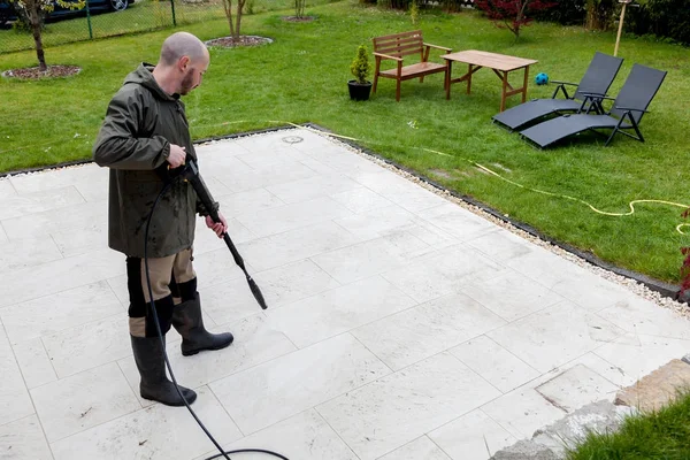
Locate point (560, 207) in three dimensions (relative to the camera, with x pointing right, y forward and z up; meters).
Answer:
(1.86, 5.45, 0.19)

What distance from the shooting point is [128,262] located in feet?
9.61

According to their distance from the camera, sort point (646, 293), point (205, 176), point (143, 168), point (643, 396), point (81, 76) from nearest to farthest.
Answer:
point (143, 168) < point (643, 396) < point (646, 293) < point (205, 176) < point (81, 76)

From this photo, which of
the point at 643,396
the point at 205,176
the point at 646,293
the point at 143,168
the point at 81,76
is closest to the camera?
the point at 143,168

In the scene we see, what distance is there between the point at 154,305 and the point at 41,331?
1.22 meters

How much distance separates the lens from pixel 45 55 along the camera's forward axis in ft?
35.9

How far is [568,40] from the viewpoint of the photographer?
12.0m

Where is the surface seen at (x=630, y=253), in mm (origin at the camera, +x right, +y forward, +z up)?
(2111, 4668, -174)

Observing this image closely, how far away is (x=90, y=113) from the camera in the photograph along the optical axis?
7836 millimetres

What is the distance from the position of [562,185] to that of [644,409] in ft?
10.7

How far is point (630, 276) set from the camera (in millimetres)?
4402

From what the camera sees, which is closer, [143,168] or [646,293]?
[143,168]

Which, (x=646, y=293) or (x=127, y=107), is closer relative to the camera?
(x=127, y=107)

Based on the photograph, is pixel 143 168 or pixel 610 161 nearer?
pixel 143 168

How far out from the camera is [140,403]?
3.17 meters

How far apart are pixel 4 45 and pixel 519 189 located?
33.9ft

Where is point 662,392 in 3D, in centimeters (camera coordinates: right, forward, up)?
(155, 309, -80)

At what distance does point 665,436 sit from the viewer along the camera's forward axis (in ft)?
8.76

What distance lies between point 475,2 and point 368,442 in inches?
513

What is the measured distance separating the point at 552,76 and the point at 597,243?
5575 mm

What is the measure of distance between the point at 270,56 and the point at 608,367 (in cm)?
860

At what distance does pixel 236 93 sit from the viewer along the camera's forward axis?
8.71m

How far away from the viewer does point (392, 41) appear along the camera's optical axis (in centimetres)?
873
